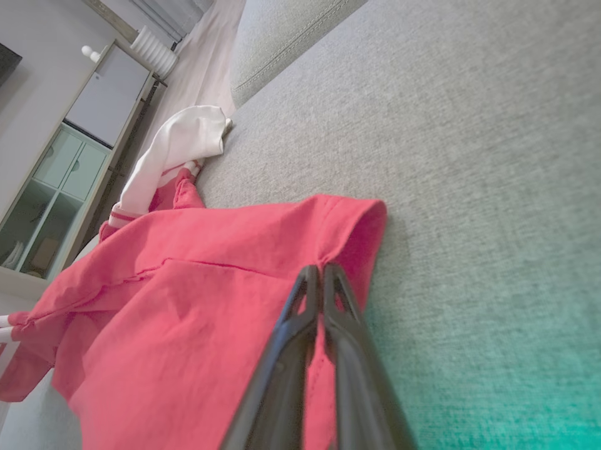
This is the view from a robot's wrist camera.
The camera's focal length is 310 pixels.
- Not the pixel distance, the real one: how far is the red hem @ column 348, row 249 from the spot at pixel column 185, row 395?
- Straight line: 0.08 metres.
- What's the camera's distance to the red hem @ column 348, row 249?
- Estimated at 0.11 metres.
- Which is nearest the camera out of the spot at pixel column 502, row 38 and the spot at pixel column 32, row 152?
- The spot at pixel column 502, row 38 is closest.
- In the actual world, the spot at pixel column 217, row 422 is how far from the spot at pixel column 502, row 38?
- About 0.18 metres, straight-line.
- the depth at the spot at pixel column 185, row 395?
- The depth is 0.11 metres.
- Guess how far the spot at pixel column 74, row 71 is from the lens.
- Close to 2.55 metres.
- From this vantage point, how far off is the spot at pixel column 443, row 179?
- That's 0.11 metres.
- Report the point-to-point distance between the spot at pixel column 32, row 152 and the spot at pixel column 74, row 71.
- About 0.84 metres apart.
